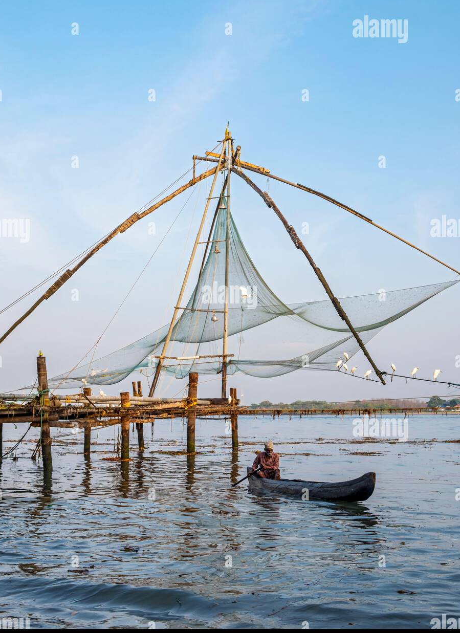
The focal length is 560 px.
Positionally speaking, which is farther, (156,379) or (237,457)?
(237,457)

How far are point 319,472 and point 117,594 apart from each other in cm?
1523

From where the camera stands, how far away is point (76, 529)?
36.4 feet

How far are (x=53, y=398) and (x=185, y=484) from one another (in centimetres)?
480

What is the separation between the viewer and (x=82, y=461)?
25.0 meters

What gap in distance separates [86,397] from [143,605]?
406 inches

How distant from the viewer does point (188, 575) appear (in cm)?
818

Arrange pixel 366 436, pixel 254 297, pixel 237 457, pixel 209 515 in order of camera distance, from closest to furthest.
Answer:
pixel 209 515 → pixel 254 297 → pixel 237 457 → pixel 366 436

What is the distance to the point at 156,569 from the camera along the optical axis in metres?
8.46

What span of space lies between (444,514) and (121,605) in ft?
27.9

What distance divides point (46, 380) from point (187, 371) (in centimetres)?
612

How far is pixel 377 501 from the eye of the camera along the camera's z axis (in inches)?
565

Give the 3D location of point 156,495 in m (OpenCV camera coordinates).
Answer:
(-2.00, 4.89, 15.35)

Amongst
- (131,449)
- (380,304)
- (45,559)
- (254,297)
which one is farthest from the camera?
(131,449)

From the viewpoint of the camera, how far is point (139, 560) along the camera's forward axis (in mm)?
9002

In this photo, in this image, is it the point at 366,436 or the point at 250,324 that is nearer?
the point at 250,324

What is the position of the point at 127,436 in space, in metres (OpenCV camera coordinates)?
(-3.40, 3.96, 18.55)

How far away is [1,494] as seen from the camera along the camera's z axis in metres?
15.6

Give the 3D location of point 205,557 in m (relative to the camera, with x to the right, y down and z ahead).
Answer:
(-0.40, 3.93, 9.16)

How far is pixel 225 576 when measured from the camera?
8137 millimetres

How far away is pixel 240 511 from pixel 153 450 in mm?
18713

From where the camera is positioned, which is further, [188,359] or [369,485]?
[188,359]

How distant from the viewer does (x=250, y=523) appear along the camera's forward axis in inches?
462
